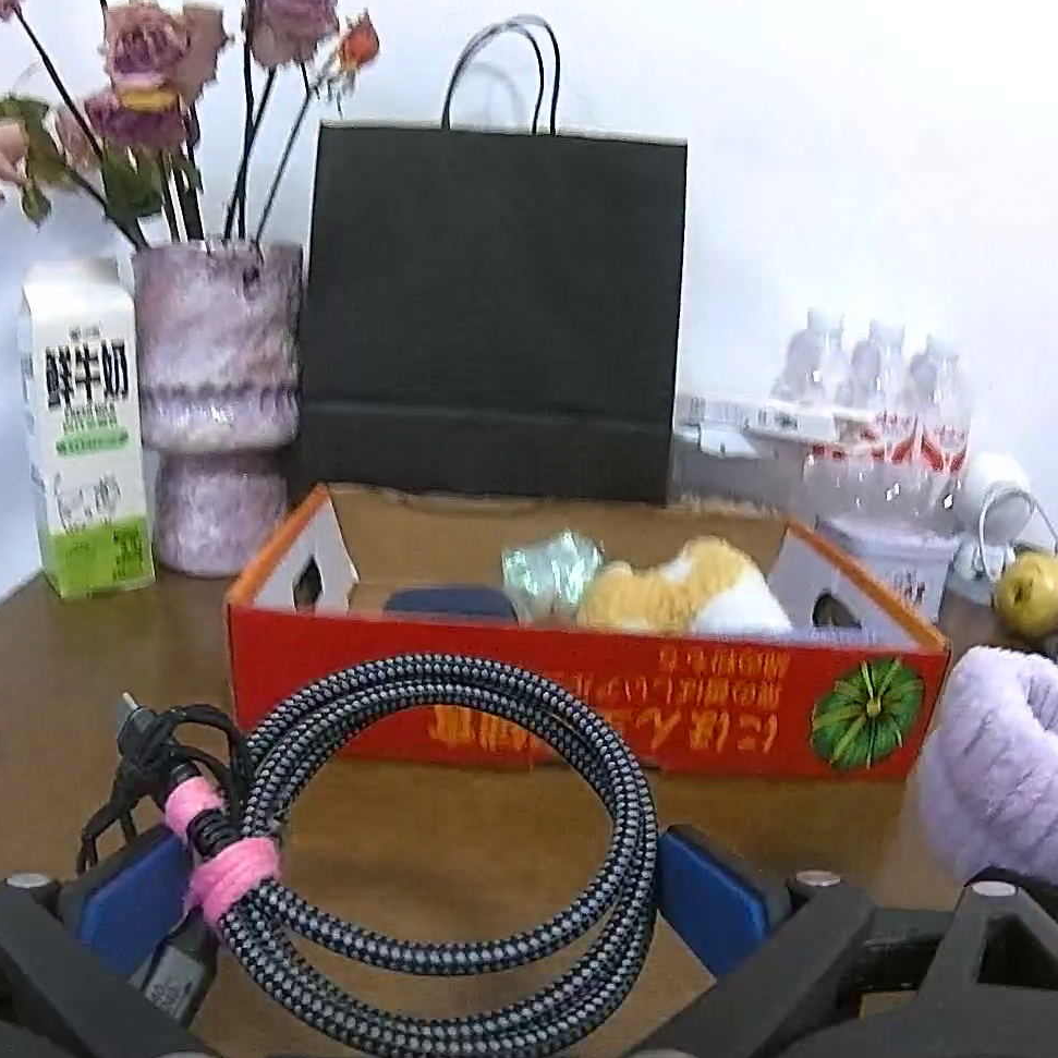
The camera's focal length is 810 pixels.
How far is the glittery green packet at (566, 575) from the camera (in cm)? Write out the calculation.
Actual size ~ 5.8 cm
Edge pixels: (509, 597), (602, 563)
Size in pixels = sqrt((602 - 509)**2 + (597 - 563)**2) = 99 px
Distance = focal length * actual size / size in pixels = 810 * 5.8 / 99 = 47.5 cm
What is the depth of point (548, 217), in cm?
48.6
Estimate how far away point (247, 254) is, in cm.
49.0
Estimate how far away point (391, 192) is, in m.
0.49
